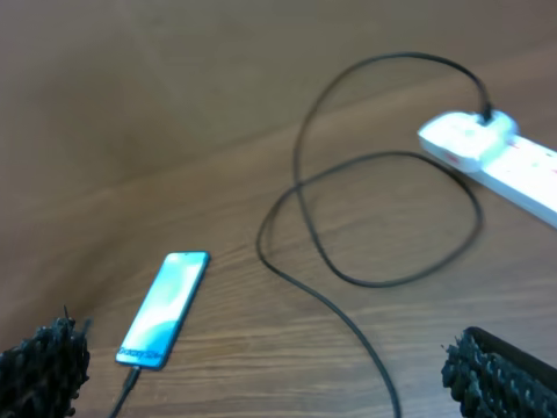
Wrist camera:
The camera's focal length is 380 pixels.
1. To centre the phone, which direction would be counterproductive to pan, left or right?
right
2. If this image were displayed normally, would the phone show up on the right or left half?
left
